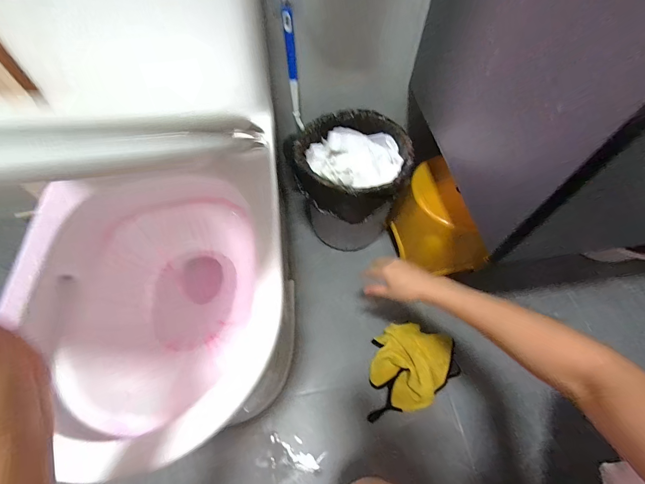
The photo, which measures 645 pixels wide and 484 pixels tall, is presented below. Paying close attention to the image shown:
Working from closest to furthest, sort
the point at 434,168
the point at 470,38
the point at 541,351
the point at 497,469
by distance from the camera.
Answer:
the point at 541,351
the point at 470,38
the point at 497,469
the point at 434,168

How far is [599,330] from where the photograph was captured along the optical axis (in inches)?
34.29

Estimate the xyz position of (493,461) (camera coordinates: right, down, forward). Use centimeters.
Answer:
(34.9, 44.8, 61.7)

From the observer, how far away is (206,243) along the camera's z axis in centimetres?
63.4

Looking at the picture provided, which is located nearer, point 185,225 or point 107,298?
point 107,298

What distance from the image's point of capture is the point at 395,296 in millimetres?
530

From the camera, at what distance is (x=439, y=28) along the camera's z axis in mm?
552

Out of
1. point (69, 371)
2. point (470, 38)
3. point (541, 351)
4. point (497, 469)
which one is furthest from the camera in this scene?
point (497, 469)

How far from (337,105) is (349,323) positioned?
542 mm

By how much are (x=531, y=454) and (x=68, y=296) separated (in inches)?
35.23

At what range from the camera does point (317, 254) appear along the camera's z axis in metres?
0.843

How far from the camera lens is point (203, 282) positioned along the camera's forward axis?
0.624 metres

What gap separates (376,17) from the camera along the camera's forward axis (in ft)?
2.062

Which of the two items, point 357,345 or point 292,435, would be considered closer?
point 292,435

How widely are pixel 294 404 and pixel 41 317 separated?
0.500 metres

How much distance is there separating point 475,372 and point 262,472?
522mm

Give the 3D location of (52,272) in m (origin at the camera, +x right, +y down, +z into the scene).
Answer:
(-0.398, 0.046, 0.448)

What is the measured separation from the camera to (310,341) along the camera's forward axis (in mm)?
754

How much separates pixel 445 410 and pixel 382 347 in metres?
0.183

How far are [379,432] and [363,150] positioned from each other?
63.2 centimetres

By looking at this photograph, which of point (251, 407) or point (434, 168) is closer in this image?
point (251, 407)

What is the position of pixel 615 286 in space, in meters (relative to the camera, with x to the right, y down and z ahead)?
(0.809, 0.123, 0.834)

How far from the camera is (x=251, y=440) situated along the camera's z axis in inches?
25.39
